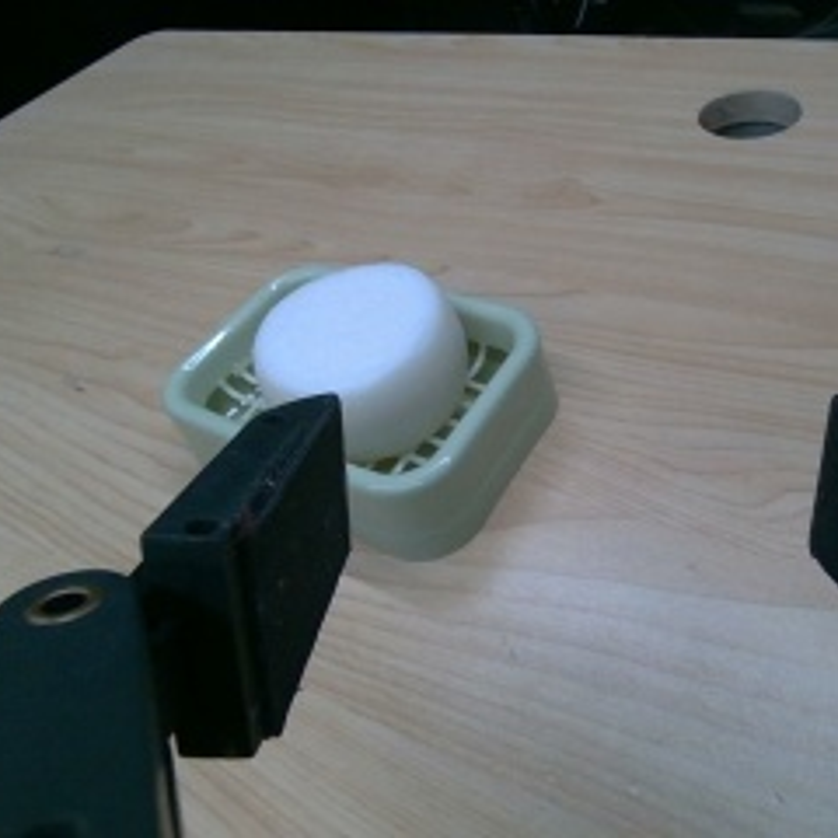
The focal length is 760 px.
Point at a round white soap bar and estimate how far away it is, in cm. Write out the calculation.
Pixel: (357, 340)
Opposite edges: (263, 397), (462, 331)
Size in pixels = sqrt((462 - 263)**2 + (397 - 331)**2) = 210 px
True size ~ 6.4 cm
Distance from the camera = focal length * true size / size in pixels = 760 * 6.4 / 210 = 23.2 cm
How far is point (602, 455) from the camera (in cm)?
24.9
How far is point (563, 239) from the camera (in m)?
0.335
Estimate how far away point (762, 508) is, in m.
0.226
